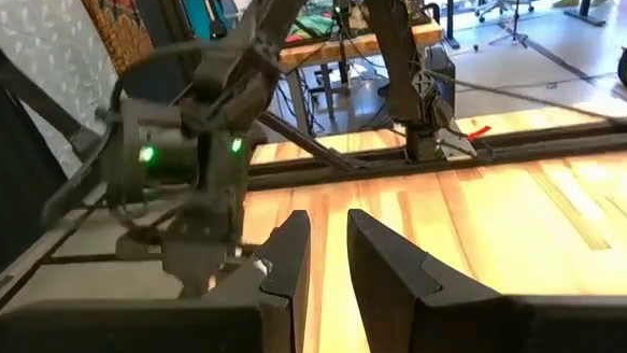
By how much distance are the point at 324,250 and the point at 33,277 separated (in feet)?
8.183

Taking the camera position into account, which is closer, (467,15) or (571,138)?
(571,138)

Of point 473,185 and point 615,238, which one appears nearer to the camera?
point 615,238

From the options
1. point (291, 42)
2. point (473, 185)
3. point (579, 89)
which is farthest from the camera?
point (579, 89)

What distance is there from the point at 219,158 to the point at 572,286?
406mm

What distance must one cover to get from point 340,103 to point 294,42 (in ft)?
4.464

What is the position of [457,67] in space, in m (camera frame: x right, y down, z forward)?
(1.414, -1.074, 3.458)

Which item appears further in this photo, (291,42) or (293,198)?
(291,42)

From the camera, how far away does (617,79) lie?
263.7 cm

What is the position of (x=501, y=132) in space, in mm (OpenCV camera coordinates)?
(353, -82, 666)

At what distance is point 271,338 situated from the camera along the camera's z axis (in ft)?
0.122

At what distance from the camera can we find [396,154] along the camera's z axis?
2.187 feet

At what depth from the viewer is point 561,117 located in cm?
67.4

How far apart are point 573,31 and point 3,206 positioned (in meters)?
5.156

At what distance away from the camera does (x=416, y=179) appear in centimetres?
62.0

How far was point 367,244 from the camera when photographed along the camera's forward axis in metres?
0.087

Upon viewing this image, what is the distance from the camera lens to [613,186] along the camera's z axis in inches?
20.21

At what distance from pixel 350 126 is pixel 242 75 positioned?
234.3 cm

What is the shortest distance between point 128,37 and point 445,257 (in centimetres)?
348.6

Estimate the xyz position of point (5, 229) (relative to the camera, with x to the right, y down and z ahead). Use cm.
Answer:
(-200.7, 34.8, 220.6)

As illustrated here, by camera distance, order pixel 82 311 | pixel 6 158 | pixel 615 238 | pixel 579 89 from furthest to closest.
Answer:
pixel 579 89
pixel 6 158
pixel 615 238
pixel 82 311

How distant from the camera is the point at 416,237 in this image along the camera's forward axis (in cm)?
50.4

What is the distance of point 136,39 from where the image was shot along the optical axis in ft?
10.397
